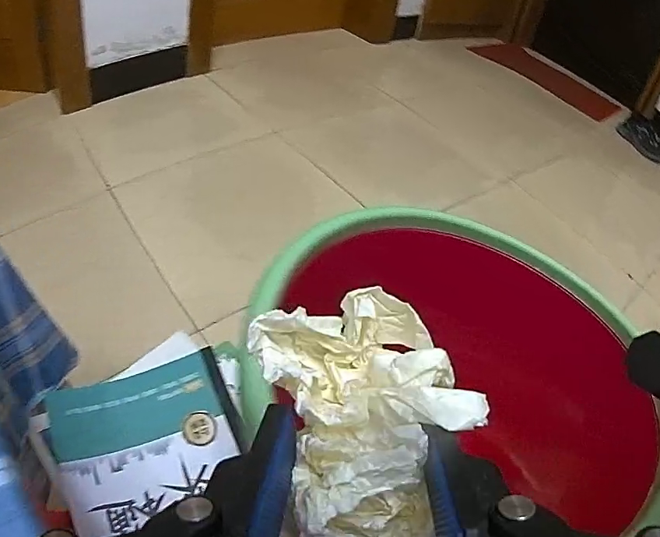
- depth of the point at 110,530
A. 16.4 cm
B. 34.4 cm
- B
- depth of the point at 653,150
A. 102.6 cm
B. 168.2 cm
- B
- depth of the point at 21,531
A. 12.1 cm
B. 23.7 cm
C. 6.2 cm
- A
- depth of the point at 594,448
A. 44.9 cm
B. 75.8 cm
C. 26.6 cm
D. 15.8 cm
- C
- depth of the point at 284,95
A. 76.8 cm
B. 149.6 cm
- B
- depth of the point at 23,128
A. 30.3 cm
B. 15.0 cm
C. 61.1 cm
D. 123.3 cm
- D
